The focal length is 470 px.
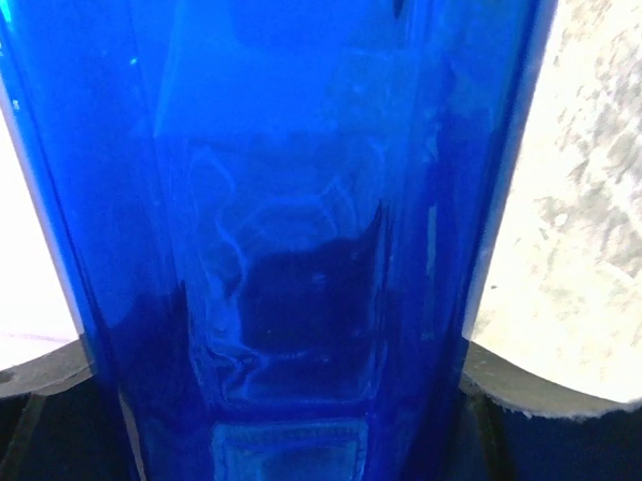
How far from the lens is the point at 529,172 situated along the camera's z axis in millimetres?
341

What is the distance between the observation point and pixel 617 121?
299mm

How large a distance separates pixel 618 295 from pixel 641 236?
37mm

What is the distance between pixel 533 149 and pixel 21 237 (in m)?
0.641

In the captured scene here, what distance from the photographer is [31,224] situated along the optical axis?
626mm

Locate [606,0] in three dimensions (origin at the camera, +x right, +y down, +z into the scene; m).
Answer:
(0.201, -0.169, 0.327)

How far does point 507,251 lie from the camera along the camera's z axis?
1.114 feet

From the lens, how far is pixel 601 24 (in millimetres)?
325

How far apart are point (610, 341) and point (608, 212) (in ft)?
0.261

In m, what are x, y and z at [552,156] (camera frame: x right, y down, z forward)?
(0.164, -0.060, 0.330)

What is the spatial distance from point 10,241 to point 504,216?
0.630 metres

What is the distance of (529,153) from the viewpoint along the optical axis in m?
0.345

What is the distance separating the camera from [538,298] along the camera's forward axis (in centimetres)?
31.3

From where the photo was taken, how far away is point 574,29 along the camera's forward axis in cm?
34.1

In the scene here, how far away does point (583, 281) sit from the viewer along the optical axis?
292mm

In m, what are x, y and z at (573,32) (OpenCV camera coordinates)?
(0.185, -0.152, 0.340)
